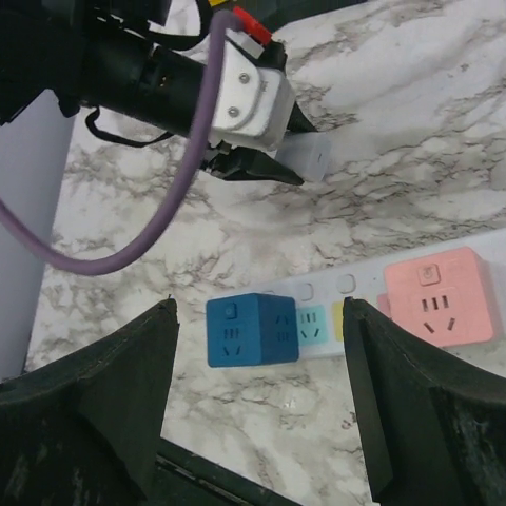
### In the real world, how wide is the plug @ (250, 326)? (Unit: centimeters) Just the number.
7.9

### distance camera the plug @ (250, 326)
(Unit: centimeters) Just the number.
33.9

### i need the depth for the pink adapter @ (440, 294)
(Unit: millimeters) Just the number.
261

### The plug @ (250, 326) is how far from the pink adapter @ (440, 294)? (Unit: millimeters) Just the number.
151

